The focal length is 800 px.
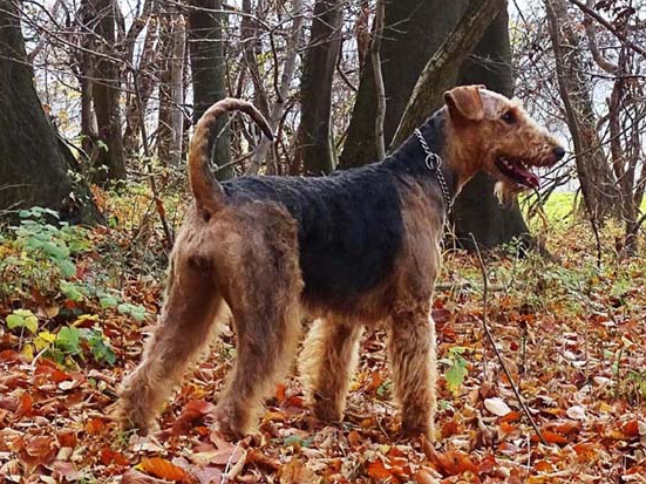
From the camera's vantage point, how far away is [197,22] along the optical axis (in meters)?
8.46

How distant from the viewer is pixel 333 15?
8.52 metres

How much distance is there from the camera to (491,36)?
9.53 meters

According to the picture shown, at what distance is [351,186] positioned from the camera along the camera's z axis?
4.35 meters

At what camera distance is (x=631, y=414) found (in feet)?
14.3

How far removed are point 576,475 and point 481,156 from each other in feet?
6.98

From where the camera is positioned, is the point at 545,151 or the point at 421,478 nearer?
the point at 421,478

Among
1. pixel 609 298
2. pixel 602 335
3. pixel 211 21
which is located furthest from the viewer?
pixel 211 21

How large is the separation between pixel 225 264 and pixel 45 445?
1.12 m

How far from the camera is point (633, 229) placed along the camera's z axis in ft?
29.5

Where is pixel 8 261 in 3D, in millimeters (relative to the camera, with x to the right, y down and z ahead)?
(-2203, 140, 5598)

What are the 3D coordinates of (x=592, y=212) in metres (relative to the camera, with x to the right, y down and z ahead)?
(2.90, -0.32, 8.55)

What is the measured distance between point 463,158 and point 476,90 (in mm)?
416

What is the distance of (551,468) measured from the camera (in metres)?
3.54

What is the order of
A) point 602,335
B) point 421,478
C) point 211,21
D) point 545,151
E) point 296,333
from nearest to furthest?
1. point 421,478
2. point 296,333
3. point 545,151
4. point 602,335
5. point 211,21

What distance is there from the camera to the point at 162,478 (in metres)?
3.21

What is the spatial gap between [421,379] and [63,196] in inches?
174

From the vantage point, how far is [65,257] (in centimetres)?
539

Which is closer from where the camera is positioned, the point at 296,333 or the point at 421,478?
the point at 421,478

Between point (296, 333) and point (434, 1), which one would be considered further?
point (434, 1)

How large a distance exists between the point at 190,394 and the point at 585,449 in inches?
86.3

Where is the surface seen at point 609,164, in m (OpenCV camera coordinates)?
(4.51, -1.22, 12.54)

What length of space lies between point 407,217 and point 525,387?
1.38 meters
